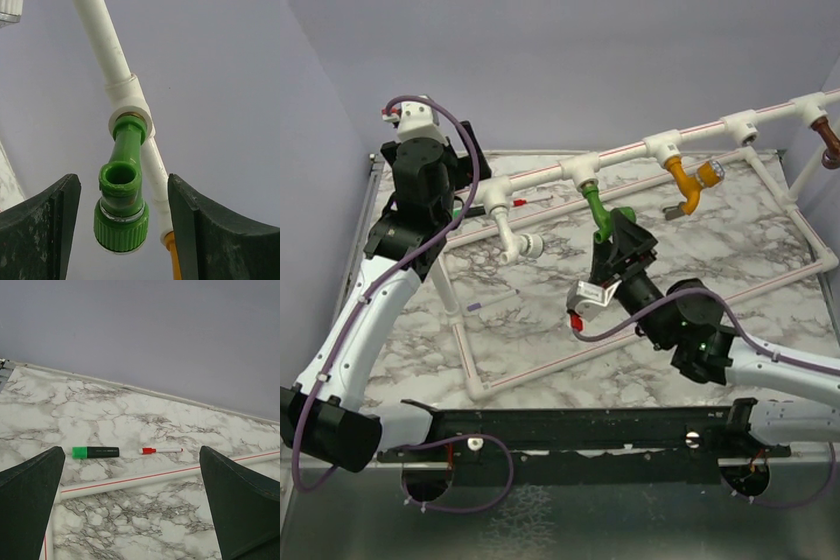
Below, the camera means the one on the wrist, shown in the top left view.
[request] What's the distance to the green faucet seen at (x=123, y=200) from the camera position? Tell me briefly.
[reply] Looks like 11.3 centimetres.
